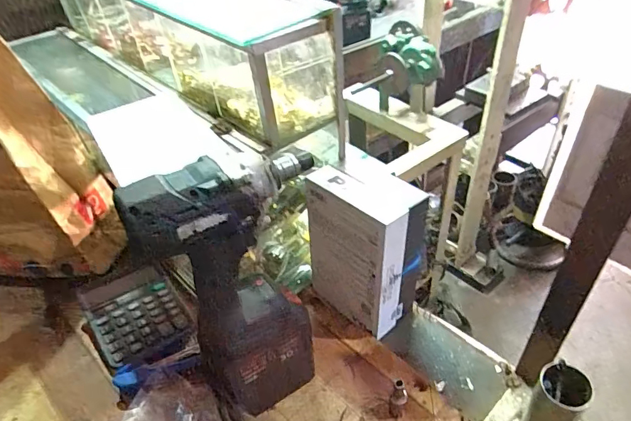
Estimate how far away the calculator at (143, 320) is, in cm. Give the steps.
Endpoints: (90, 339), (183, 302)
Physical size ≈ 14.4 cm
Apparent size = √((183 − 90)² + (339 − 302)²) = 100 px
Focal length ≈ 440 px
Distance = focal length × physical size / apparent size = 440 × 14.4 / 100 = 63.4 cm
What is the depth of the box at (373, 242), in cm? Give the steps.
Endpoints: (376, 173), (377, 339)
Physical size ≈ 22.6 cm
Apparent size = √((377 − 376)² + (339 − 173)²) = 166 px
Distance = focal length × physical size / apparent size = 440 × 22.6 / 166 = 59.9 cm
